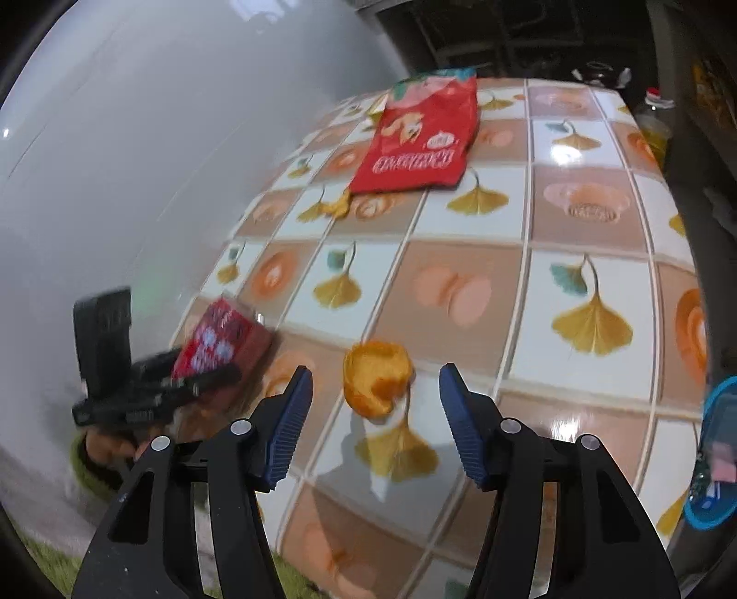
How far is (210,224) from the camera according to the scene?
40.6 cm

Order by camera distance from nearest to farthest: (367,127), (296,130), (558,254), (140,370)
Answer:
(558,254)
(140,370)
(367,127)
(296,130)

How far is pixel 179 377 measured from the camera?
0.183 m

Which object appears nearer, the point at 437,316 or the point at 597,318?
the point at 597,318

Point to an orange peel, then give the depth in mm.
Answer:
(376, 385), 156 mm

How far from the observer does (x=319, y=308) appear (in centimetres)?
23.4

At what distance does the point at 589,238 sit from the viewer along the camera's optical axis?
0.150m

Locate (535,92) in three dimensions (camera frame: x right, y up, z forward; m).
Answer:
(0.213, 0.283, 0.256)

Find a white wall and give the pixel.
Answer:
[115, 138]

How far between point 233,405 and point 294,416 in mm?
176

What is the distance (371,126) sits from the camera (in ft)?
1.266

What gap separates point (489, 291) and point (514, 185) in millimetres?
106

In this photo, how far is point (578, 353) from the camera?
12.4 centimetres

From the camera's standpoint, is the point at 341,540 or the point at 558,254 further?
the point at 558,254

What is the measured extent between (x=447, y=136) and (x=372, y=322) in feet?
0.734

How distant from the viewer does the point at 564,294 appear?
0.144 metres

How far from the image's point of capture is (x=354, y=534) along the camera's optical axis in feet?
0.411

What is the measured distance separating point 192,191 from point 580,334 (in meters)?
0.520

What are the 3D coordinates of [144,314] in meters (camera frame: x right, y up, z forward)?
(-0.353, -0.018, 0.322)
